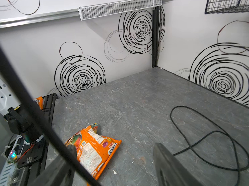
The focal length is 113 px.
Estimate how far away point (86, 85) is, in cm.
76.1
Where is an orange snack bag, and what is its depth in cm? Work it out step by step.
Pixel: (94, 150)
Edges: (72, 135), (109, 160)
Span in the image = sqrt((109 - 72)^2 + (160 - 135)^2) = 45 px
Actual span: about 13.7 cm
Depth = focal length * actual span / span in the image = 113 * 13.7 / 45 = 34.4 cm
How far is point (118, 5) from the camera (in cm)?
60.1
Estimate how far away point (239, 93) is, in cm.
45.8
